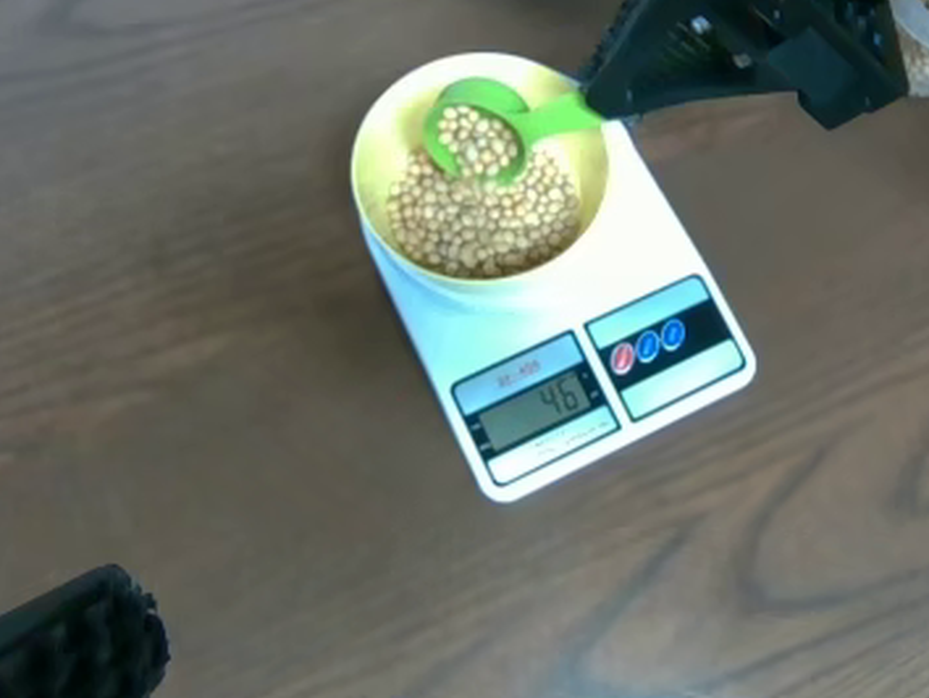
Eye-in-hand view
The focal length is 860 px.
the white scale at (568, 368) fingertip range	32.6 centimeters
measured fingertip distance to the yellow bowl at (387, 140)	34.5 centimeters
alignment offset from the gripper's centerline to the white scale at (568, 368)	0.1 centimeters right, then 13.1 centimeters down
